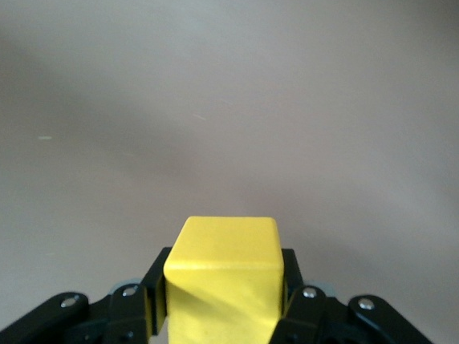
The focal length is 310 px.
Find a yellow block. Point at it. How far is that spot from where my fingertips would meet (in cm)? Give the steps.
Where the fingertips would meet: pixel (230, 265), depth ≈ 16.4 cm
Yellow block: pixel (225, 268), depth ≈ 12.6 cm
Ahead = object depth − fingertip depth = 12.6 − 16.4 = -3.8 cm
Right of the fingertips ≈ 0.0 cm
Down from the fingertips ≈ -1.3 cm
Distance = √(ahead² + right² + down²) = √((-3.8)² + 0.0² + (-1.3)²) = 4.0 cm
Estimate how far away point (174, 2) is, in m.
0.330
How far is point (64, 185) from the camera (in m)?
0.374
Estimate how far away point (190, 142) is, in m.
0.350
